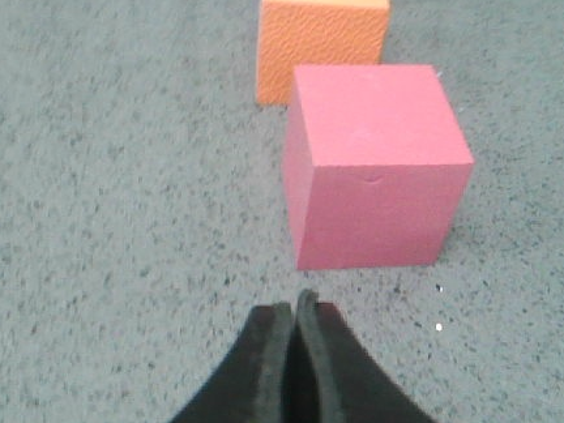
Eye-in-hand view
- What's farther from the viewpoint: pixel (315, 210) or pixel (330, 407)?
= pixel (315, 210)
- How much distance separates the camera from pixel (479, 188) in inches? Number only.
= 12.1
- Pixel (55, 409) — depth in inches? Number only.
= 8.7
- how far away is pixel (454, 341) from the camera in this shot
(in inches) Number only.
= 9.8
- i need the depth for pixel (435, 133)
(in inches) Number only.
= 9.4
